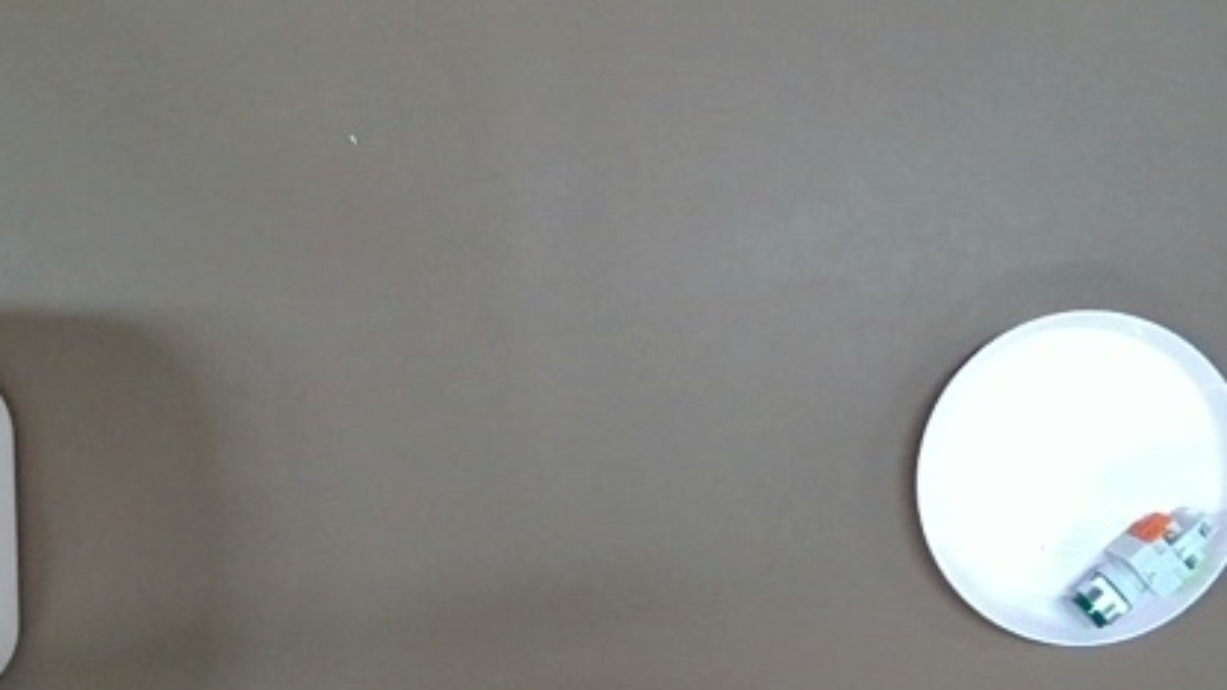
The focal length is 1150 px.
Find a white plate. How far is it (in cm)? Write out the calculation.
Pixel: (1030, 485)
Edge pixels: (1085, 311), (1085, 647)
Size in the image = 647 - 311 = 336 px
Physical size ≈ 18.6 cm
Distance = focal length · physical size / size in the image = 1150 · 18.6 / 336 = 63.7 cm
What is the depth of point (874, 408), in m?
0.64
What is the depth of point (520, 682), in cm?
65.7
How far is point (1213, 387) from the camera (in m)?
0.63
